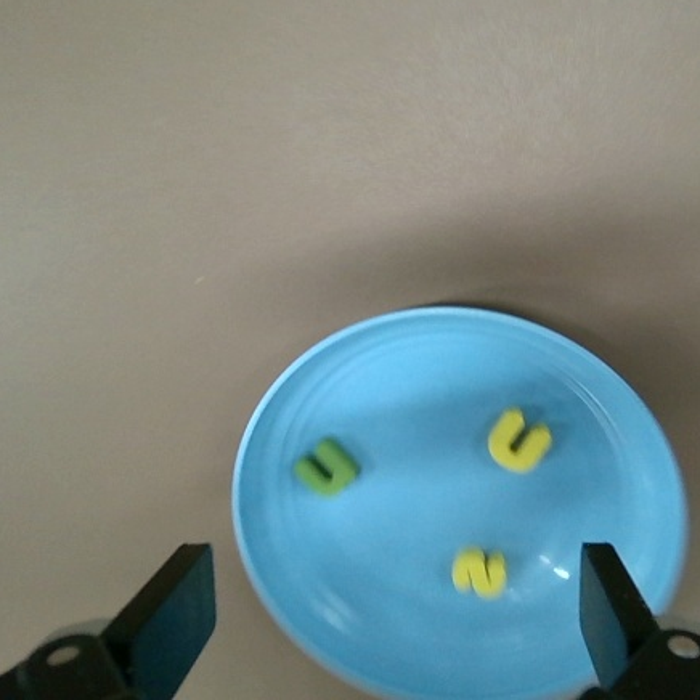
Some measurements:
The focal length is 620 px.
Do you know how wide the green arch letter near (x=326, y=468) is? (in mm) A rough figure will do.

24 mm

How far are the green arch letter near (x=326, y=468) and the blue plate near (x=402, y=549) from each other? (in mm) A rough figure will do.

54 mm

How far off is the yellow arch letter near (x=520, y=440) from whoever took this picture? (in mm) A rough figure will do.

274 mm

